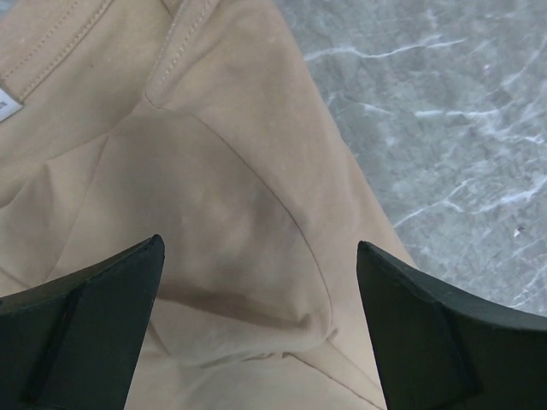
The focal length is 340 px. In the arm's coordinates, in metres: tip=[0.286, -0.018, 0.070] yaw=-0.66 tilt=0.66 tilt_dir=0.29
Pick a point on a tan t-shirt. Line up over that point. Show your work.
Tan t-shirt: pixel (232, 196)
Spot straight below the gripper: (222, 204)
Gap right in the picture ≈ 0.006 m
Gap up in the picture ≈ 0.004 m
Picture right, in the arm's axes = (cos(yaw), sin(yaw)) = (cos(-0.66), sin(-0.66)) = (0.790, -0.613)
Picture up, in the arm's axes = (-sin(yaw), cos(yaw)) = (0.613, 0.790)
Move = gap right × picture right + gap up × picture up = 0.006 × (0.790, -0.613) + 0.004 × (0.613, 0.790) = (0.007, -0.001) m
Goal = tip + move = (0.286, -0.018) + (0.007, -0.001) = (0.293, -0.019) m
Length of the move = √(0.007² + (-0.001)²) = 0.007 m
Lined up to begin with (within 0.02 m)? 0.007 < 0.02, so yes
